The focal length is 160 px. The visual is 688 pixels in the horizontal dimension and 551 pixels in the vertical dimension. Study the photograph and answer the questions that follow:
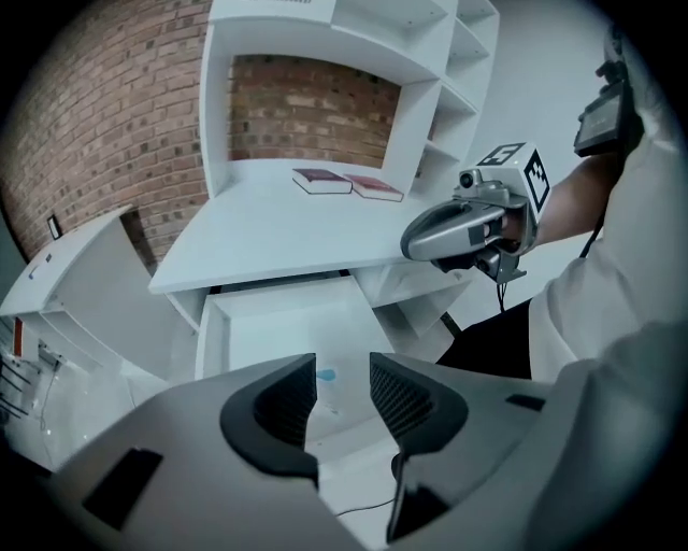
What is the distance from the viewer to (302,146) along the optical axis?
59.4cm

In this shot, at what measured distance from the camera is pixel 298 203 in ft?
1.324

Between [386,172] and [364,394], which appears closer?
[364,394]

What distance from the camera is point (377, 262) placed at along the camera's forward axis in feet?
0.967

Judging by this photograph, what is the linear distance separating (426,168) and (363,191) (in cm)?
55.7

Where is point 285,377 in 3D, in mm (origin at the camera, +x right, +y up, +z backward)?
(-30, -48, -69)

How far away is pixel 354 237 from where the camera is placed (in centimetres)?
32.8

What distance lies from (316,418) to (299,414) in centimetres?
24.2

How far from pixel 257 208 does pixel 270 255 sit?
201 millimetres

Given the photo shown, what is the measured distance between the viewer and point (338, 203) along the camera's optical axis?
449 millimetres

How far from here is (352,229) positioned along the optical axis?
35.1cm

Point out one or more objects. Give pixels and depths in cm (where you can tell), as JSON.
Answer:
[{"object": "drawer", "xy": [208, 336], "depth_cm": 24.1}, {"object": "brick wall", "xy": [106, 141]}]

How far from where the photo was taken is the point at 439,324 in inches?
40.55

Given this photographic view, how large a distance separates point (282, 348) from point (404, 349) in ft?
2.599

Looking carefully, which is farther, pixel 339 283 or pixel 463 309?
pixel 463 309

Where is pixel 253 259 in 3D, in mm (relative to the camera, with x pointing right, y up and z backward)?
(-144, 26, -230)

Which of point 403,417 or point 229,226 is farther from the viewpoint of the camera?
point 229,226

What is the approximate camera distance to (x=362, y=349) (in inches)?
13.65
